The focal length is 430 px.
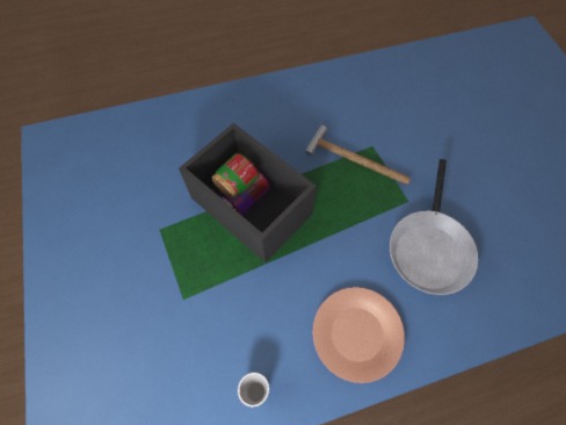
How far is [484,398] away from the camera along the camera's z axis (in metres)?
1.65

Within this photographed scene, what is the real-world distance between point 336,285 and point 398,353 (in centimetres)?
22.8

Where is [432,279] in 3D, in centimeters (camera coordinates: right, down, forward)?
(40.6, 18.1, 114.9)

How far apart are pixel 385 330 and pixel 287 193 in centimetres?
45.8

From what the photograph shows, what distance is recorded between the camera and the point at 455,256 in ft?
3.86

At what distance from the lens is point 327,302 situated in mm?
1111

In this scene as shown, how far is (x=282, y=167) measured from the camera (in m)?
1.13

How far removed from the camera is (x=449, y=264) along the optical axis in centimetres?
116.6

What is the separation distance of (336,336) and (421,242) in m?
0.36

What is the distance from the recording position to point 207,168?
120.4cm

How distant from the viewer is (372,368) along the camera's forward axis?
3.438ft

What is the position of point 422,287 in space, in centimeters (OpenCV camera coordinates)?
(37.5, 20.0, 113.4)

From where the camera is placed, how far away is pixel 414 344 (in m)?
1.08

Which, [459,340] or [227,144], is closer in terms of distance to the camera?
[459,340]

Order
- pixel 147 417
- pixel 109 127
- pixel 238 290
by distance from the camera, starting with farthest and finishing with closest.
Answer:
pixel 109 127 → pixel 238 290 → pixel 147 417

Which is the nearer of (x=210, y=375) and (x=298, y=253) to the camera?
(x=210, y=375)

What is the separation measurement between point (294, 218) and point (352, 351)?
0.36 meters
